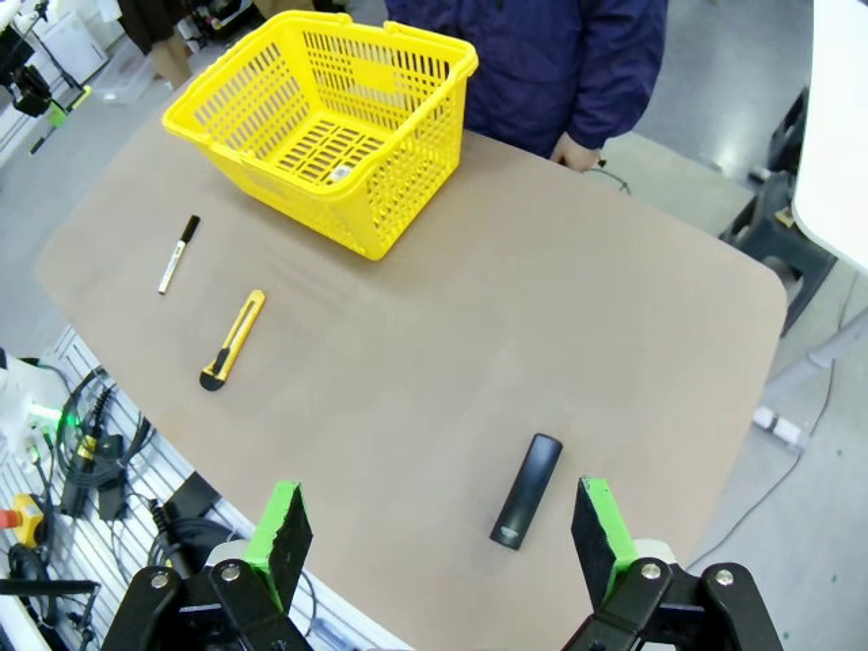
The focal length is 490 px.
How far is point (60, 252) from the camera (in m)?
0.753
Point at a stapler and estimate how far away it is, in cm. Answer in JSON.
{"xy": [528, 490], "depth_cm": 44.1}
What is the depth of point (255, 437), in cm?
55.1
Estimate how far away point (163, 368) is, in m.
0.609
